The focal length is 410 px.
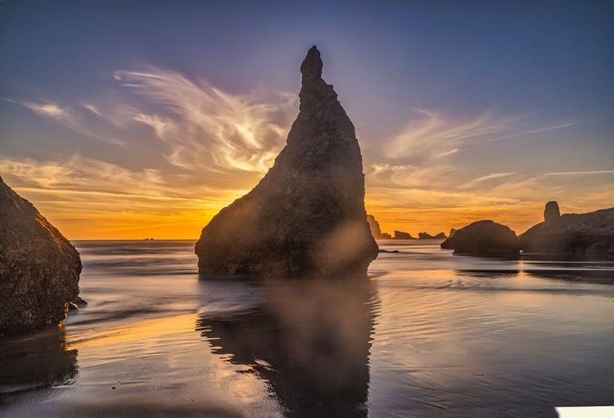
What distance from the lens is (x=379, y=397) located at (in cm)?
571

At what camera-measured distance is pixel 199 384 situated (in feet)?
20.3

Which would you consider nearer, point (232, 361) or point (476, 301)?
point (232, 361)

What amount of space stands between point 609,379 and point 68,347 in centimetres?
1019

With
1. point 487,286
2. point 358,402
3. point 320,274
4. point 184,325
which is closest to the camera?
point 358,402

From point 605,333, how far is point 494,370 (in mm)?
5073

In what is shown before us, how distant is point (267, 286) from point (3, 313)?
13.2 meters

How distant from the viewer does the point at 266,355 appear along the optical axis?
7879mm

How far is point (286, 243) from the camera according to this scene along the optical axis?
26828mm

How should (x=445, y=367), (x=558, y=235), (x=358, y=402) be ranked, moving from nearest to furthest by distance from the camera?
(x=358, y=402)
(x=445, y=367)
(x=558, y=235)

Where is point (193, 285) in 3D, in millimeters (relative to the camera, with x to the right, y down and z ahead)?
(-6381, 4285, 22812)

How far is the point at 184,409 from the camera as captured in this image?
5.25 metres

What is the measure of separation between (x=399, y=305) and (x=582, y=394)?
8567 millimetres

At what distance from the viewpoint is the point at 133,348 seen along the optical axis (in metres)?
8.34

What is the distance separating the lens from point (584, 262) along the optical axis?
42.5 metres

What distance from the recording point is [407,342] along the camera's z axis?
8.84 metres

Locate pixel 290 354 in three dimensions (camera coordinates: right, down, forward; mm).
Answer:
(-329, 2858, 7949)

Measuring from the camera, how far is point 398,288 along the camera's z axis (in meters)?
20.3

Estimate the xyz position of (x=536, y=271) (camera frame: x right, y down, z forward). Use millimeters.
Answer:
(17048, 4680, 30094)

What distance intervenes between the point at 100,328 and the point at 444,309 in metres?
10.4

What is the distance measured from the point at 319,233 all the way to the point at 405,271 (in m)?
9.60

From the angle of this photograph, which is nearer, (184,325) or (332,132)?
(184,325)

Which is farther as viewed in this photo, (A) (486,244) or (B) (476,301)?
(A) (486,244)
